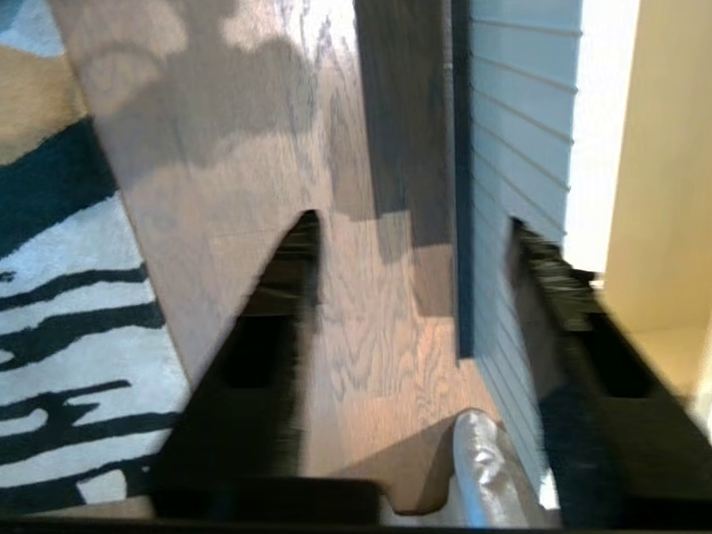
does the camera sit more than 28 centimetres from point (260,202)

Yes

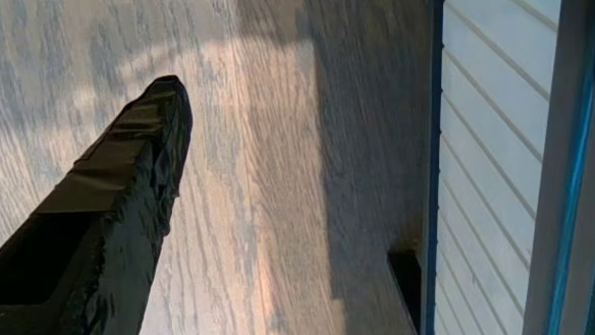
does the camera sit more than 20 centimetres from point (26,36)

Yes

